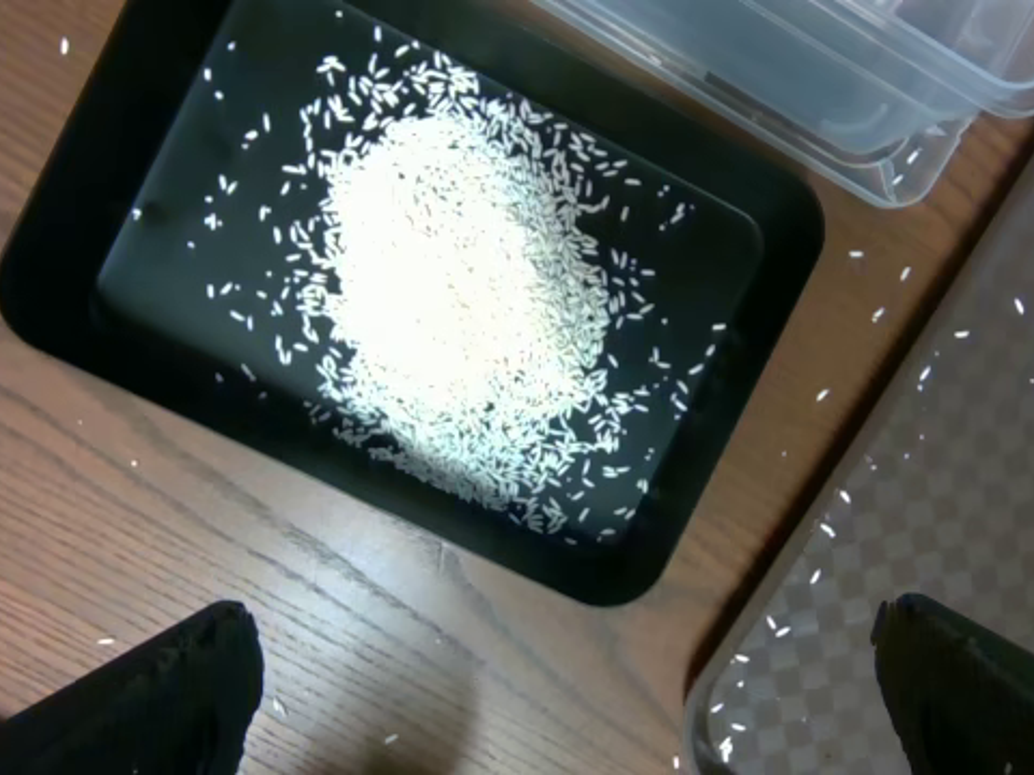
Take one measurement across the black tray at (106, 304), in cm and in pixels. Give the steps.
Physical span ≈ 27.9 cm
Edge pixels: (85, 94), (745, 403)
Apparent span = √((745 − 85)² + (403 − 94)²) = 729 px
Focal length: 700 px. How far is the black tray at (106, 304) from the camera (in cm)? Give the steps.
Depth = focal length × physical span ÷ apparent span = 700 × 27.9 ÷ 729 = 26.8 cm
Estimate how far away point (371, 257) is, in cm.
29.5
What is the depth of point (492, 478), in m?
0.30
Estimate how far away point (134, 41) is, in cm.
25.7
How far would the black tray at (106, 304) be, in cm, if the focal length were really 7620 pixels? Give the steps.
Depth = focal length × physical span ÷ apparent span = 7620 × 27.9 ÷ 729 = 291.6 cm
